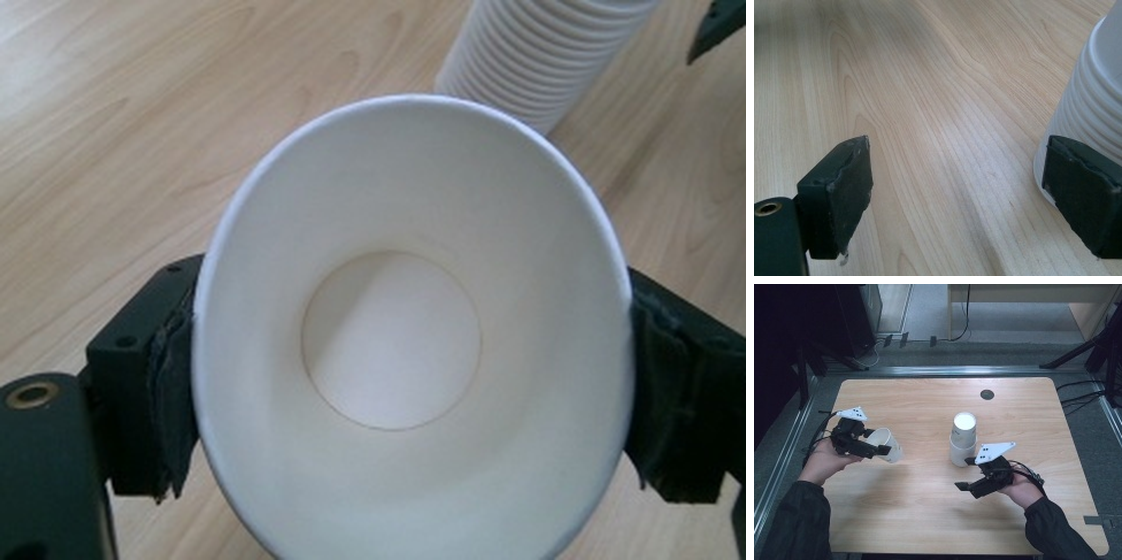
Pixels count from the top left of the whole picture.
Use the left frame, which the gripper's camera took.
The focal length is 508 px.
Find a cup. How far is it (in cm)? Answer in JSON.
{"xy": [406, 336], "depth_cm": 13.4}
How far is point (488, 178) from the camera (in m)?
0.095
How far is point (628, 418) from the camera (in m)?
0.081
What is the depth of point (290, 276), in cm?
11.4
